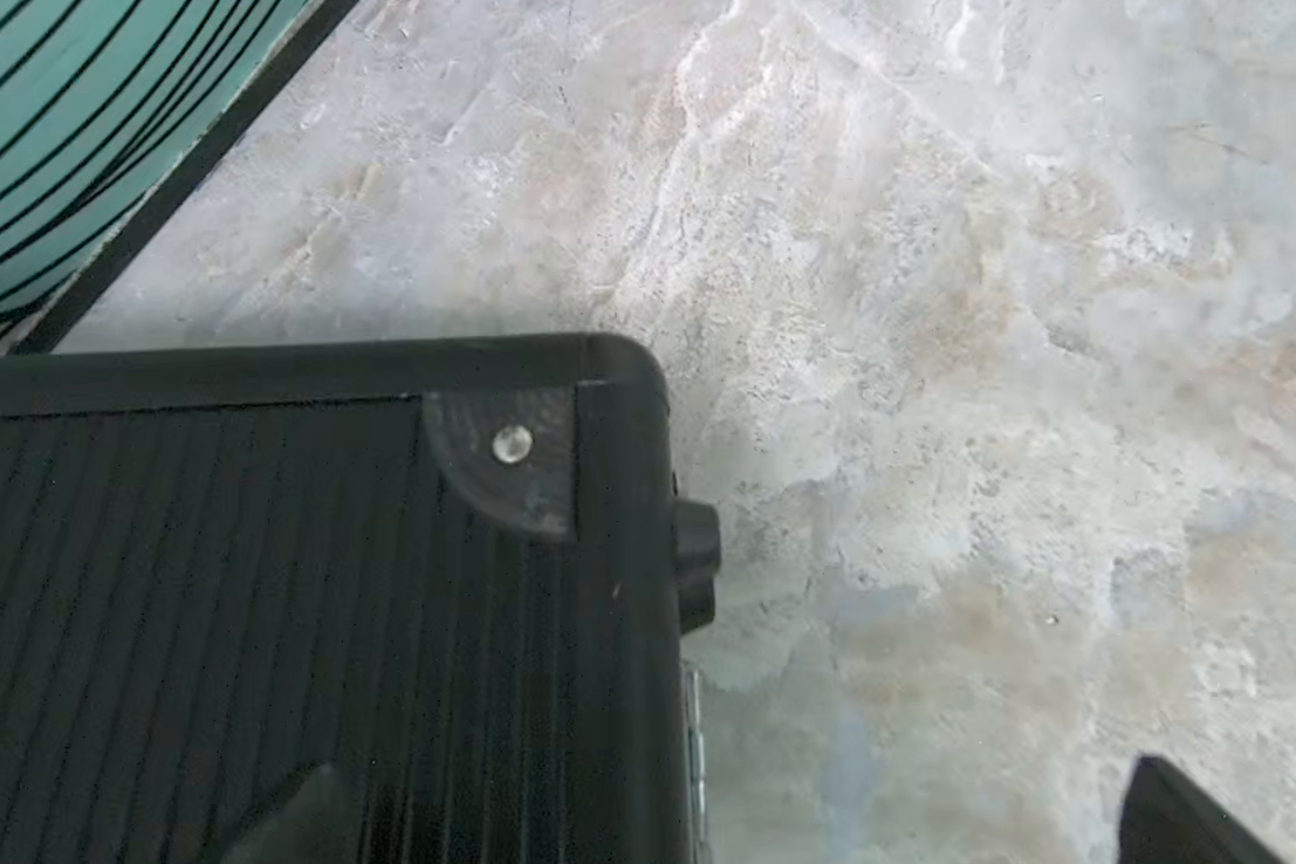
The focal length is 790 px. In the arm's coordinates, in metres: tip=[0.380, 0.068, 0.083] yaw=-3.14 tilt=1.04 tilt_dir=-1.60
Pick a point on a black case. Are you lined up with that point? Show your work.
Black case: at (131, 680)
Spot straight below the gripper: (712, 827)
Offset right in the picture ≈ -0.092 m
Offset up in the picture ≈ 0.015 m
Picture right, in the arm's axes = (cos(yaw), sin(yaw)) = (cos(-3.14), sin(-3.14)) = (-1.000, -0.002)
Picture up, in the arm's axes = (-sin(yaw), cos(yaw)) = (0.002, -1.000)
Move = offset right × picture right + offset up × picture up = -0.092 × (-1.000, -0.002) + 0.015 × (0.002, -1.000) = (0.092, -0.015) m
Target = tip + move = (0.380, 0.068) + (0.092, -0.015) = (0.472, 0.053) m
Length of the move = √(0.092² + (-0.015)²) = 0.093 m
Lined up (within 0.02 m)? 0.093 ≥ 0.02, so no
